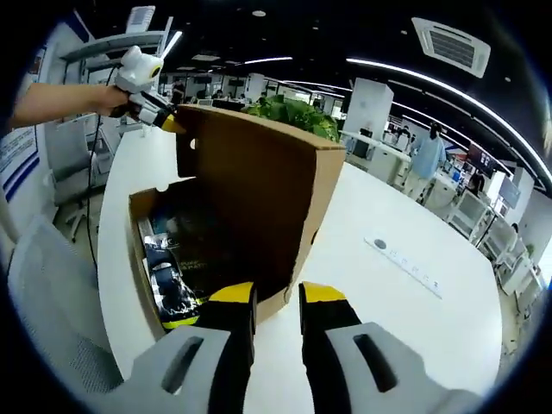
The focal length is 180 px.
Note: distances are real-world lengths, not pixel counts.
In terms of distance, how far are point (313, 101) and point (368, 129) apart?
2143mm

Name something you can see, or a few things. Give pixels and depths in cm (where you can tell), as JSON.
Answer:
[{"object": "socket panel", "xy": [405, 259], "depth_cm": 37.9}, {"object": "brown cardboard shoe box", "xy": [147, 259], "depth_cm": 19.2}, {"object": "white table", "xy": [414, 336]}, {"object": "grey chair", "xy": [47, 319]}]

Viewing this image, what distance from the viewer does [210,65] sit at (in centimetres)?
468.0

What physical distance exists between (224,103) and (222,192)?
283.0 cm

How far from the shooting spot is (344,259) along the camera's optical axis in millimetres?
360

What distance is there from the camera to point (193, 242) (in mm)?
253

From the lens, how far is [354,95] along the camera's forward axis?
453.6cm

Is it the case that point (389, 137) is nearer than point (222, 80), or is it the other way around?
point (389, 137)

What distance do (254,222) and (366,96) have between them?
586.8 cm

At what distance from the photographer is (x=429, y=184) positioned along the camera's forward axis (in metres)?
2.043

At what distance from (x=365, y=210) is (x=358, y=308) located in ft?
1.234

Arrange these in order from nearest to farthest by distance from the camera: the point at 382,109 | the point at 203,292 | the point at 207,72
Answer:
the point at 203,292 < the point at 382,109 < the point at 207,72

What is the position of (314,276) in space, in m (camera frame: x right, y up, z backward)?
(0.069, -0.134, -0.312)

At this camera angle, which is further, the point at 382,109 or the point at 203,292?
the point at 382,109

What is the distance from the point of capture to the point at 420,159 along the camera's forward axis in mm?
1871

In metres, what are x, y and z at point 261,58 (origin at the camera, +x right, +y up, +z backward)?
(-0.492, 4.684, -4.445)

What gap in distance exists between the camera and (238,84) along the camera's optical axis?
5.462m

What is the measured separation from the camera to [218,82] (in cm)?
518.0
